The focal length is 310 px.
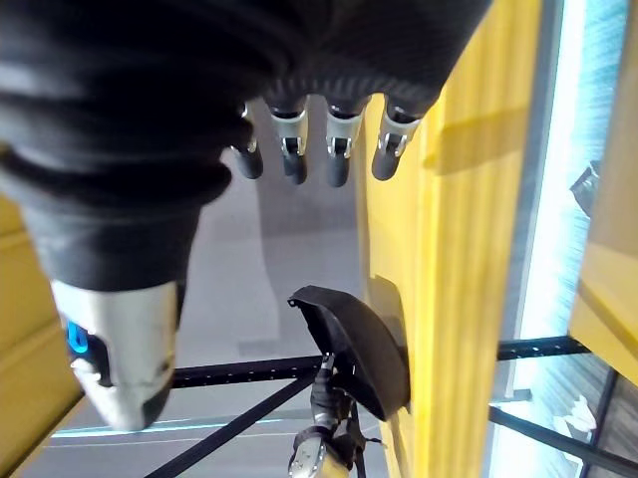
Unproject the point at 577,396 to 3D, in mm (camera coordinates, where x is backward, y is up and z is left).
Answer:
(-1018, -467, -891)

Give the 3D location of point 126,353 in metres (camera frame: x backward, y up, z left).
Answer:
(-0.069, -0.022, 0.039)

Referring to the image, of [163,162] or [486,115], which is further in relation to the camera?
[486,115]

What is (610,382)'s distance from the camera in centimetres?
89.6

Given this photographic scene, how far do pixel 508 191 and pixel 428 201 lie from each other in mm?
54

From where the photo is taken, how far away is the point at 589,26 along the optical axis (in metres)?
0.698

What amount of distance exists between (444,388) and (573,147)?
838 mm

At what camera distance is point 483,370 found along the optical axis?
27.7cm

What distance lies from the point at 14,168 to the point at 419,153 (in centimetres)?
21.5

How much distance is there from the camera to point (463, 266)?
0.238 meters

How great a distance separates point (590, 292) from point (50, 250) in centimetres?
96.0

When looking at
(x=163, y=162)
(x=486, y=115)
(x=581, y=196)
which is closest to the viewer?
(x=163, y=162)

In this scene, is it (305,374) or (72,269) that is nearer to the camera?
(72,269)

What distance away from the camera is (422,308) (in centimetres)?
25.6

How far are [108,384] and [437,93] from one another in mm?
114

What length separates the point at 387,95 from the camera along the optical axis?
92mm

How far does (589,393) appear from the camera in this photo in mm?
974

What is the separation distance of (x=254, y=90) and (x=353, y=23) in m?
0.026

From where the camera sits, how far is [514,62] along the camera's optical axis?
0.189m

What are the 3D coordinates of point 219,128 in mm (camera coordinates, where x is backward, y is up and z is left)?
(-60, 24, 16)

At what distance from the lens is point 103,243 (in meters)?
0.056

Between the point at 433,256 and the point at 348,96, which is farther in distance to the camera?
the point at 433,256

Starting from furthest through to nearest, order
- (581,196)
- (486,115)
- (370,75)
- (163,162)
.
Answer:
(581,196) → (486,115) → (370,75) → (163,162)
